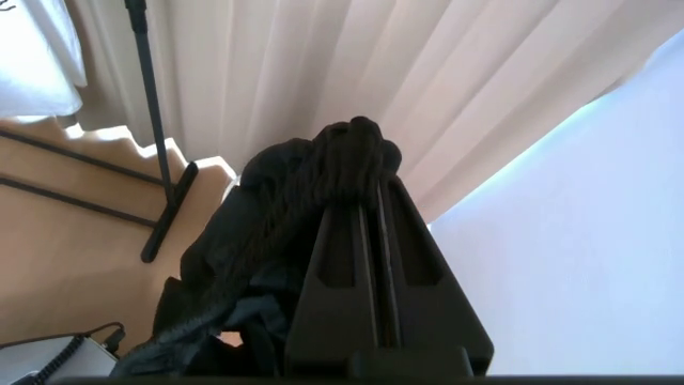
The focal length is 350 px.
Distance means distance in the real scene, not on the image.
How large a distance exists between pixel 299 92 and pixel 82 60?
2.116ft

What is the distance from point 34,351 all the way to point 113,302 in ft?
0.954

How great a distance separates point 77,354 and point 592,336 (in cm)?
109.5

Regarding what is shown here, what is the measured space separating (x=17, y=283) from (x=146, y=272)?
0.333 m

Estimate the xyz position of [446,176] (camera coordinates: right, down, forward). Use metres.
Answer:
(0.369, -0.053, 1.210)

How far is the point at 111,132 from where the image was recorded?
132.1cm

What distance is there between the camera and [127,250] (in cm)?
114.8

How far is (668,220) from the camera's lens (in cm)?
59.3

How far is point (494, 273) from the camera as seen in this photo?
0.985m

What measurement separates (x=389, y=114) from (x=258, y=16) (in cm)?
42.9

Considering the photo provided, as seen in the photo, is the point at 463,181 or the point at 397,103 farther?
the point at 463,181

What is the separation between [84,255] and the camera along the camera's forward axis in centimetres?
109.9

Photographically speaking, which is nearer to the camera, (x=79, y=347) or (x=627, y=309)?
(x=627, y=309)

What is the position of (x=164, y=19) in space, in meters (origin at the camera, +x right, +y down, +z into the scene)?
(-0.447, -0.439, 0.882)

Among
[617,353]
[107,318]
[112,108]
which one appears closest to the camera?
[617,353]

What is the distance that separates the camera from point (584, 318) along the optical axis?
0.680 metres

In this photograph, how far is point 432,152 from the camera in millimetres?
1111

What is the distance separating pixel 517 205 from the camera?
978 millimetres

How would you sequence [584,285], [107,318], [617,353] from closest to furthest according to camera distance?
[617,353]
[584,285]
[107,318]

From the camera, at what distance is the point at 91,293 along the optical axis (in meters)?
1.051

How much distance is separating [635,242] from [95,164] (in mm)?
1562

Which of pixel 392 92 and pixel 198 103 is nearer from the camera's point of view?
pixel 392 92

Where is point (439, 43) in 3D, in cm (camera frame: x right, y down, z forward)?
(22.9, -34.1, 79.8)
